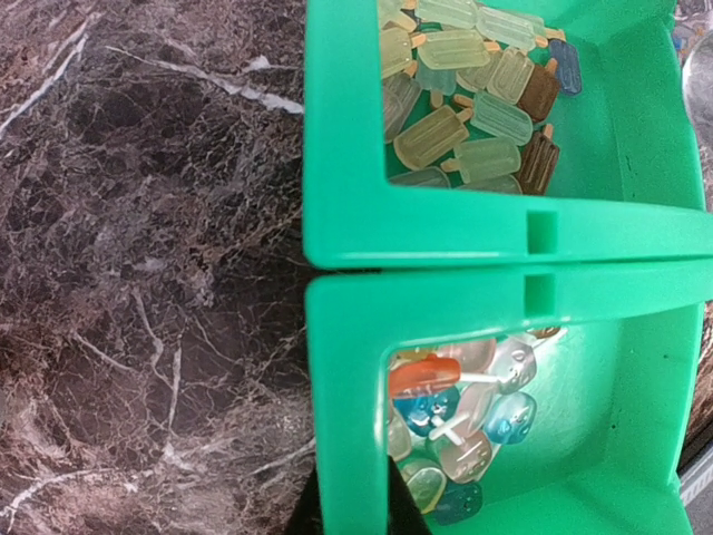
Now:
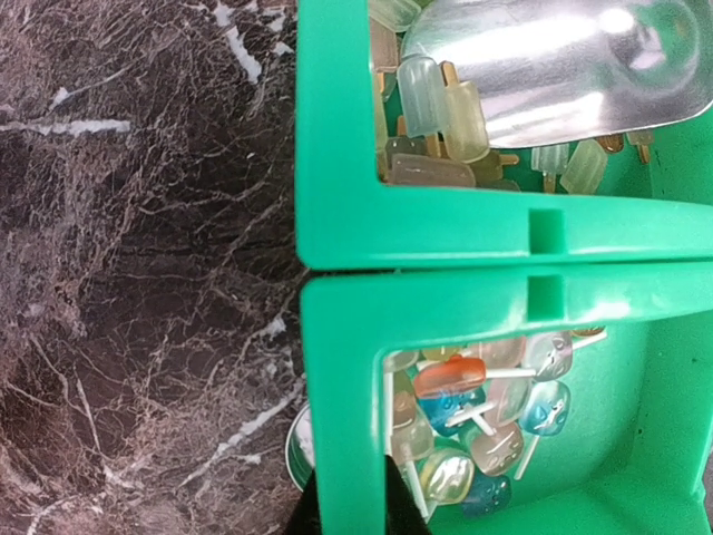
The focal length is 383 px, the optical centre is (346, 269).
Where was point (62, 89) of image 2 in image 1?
[263, 58]
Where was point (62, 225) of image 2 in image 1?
[225, 189]
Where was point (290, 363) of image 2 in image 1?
hidden
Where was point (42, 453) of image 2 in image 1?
[88, 417]
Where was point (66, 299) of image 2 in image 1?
[200, 263]
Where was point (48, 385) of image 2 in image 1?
[134, 347]
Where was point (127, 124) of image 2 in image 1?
hidden
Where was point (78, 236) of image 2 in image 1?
[241, 206]
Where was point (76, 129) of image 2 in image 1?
[270, 103]
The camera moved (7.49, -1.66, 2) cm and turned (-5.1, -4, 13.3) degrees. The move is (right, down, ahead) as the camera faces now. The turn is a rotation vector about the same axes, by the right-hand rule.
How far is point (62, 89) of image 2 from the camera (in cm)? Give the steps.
Same point in image 1: (263, 58)
Lens distortion: too large to triangulate
Depth by eye ~ 12.0 cm
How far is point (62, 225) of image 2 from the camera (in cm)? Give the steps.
Same point in image 1: (225, 189)
Lens distortion: too large to triangulate
Depth by eye ~ 13.4 cm
